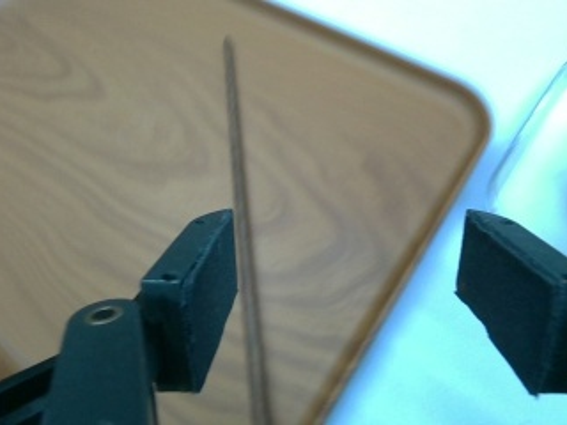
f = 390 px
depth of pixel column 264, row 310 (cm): 18.4
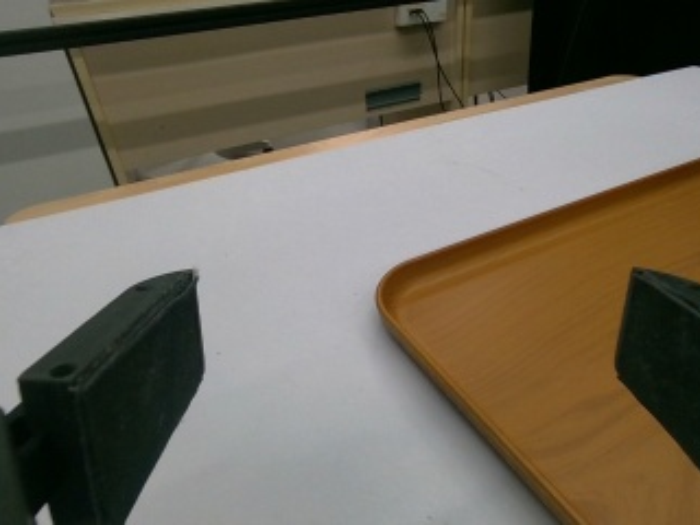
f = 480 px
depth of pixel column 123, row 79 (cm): 122.0
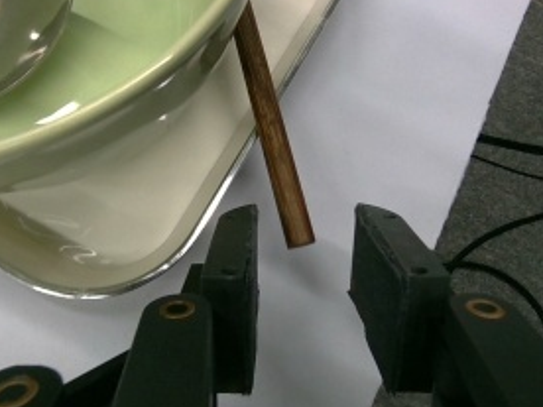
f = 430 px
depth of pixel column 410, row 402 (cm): 71.6
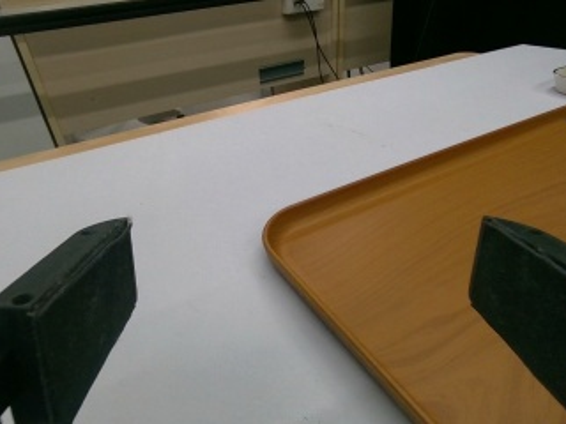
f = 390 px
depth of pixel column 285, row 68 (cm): 154.0
